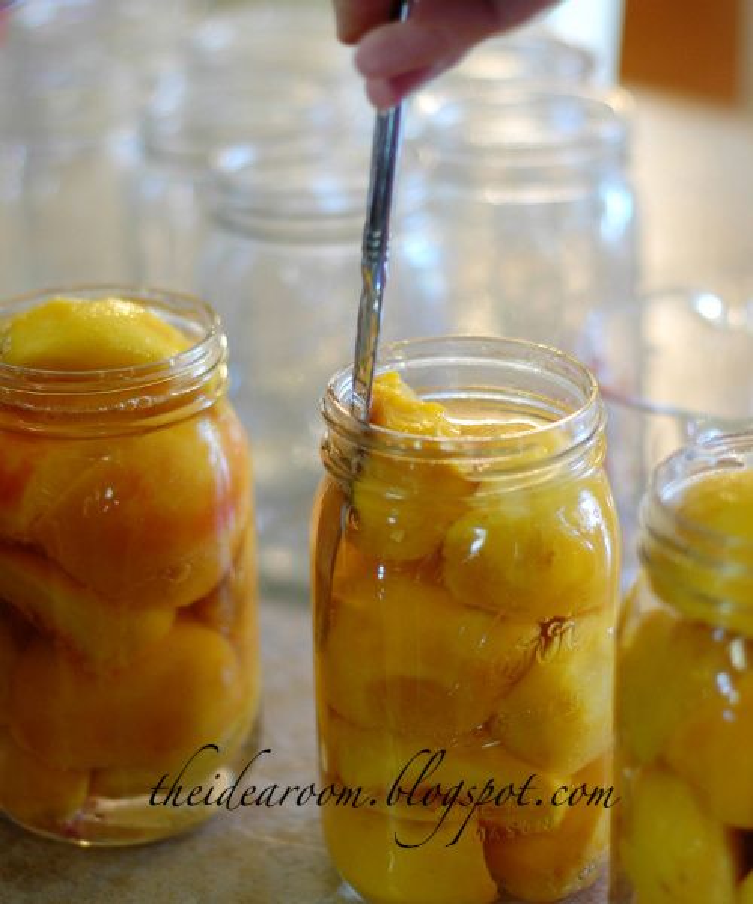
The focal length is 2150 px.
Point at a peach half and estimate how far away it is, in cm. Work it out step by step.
Location: (127, 702)
Edge pixels: (9, 720), (241, 684)
Apparent size = √((241 − 9)² + (720 − 684)²) = 235 px
Actual size ≈ 7.1 cm
Depth = focal length × actual size / apparent size = 2150 × 7.1 / 235 = 65.0 cm
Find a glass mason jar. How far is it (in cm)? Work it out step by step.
Location: (303, 308)
Edge pixels: (276, 588), (317, 136)
Apparent size = √((317 − 276)² + (588 − 136)²) = 454 px
Actual size ≈ 19.1 cm
Depth = focal length × actual size / apparent size = 2150 × 19.1 / 454 = 90.5 cm
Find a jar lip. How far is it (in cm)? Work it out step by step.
Location: (470, 354)
Edge pixels: (323, 403), (600, 397)
Apparent size = √((600 − 323)² + (403 − 397)²) = 277 px
Actual size ≈ 7.9 cm
Depth = focal length × actual size / apparent size = 2150 × 7.9 / 277 = 61.3 cm
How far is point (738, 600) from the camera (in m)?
0.54
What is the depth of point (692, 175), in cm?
122.4
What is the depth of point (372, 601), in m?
0.60
